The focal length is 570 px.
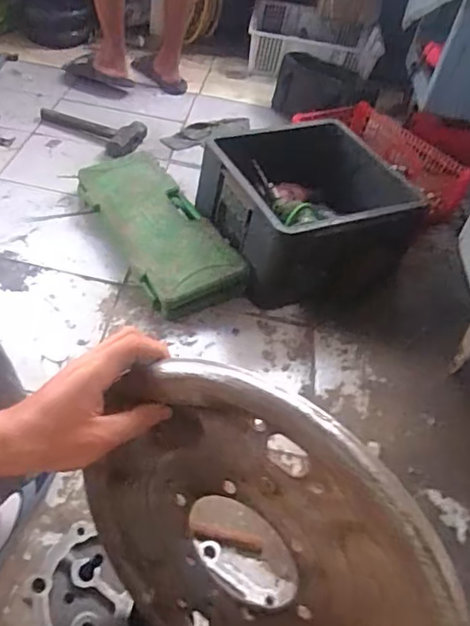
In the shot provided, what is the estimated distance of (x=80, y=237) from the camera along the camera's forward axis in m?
1.270

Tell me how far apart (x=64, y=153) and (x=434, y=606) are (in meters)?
1.404

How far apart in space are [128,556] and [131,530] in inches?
1.25

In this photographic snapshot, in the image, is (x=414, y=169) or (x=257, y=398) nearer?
(x=257, y=398)

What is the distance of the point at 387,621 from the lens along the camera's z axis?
0.405 meters

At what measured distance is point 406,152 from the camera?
1.648m

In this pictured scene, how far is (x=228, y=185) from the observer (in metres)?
1.236

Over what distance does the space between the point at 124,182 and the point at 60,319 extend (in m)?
0.401

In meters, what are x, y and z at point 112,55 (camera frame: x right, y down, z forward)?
(-0.433, -0.913, 1.884)

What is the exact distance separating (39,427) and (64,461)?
2.9 centimetres

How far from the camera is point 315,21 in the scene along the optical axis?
223.2 centimetres

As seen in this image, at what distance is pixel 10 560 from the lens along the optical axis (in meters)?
0.799

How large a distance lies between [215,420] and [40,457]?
0.404ft

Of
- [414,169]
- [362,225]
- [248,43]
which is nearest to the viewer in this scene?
[362,225]

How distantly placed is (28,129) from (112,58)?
55.3 centimetres

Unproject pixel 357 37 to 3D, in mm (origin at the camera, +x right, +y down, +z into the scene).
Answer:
(471, -1077, 2174)

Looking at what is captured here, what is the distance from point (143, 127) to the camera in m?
1.595

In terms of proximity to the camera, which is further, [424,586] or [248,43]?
[248,43]

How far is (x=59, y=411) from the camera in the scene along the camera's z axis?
0.402 metres

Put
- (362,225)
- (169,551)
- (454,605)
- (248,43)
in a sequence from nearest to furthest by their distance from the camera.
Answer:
(454,605)
(169,551)
(362,225)
(248,43)

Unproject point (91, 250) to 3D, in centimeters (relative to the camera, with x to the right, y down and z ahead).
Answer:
(-32.5, -14.4, 125.3)

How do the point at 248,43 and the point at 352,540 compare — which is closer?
the point at 352,540

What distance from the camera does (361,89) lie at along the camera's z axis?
176.2 cm
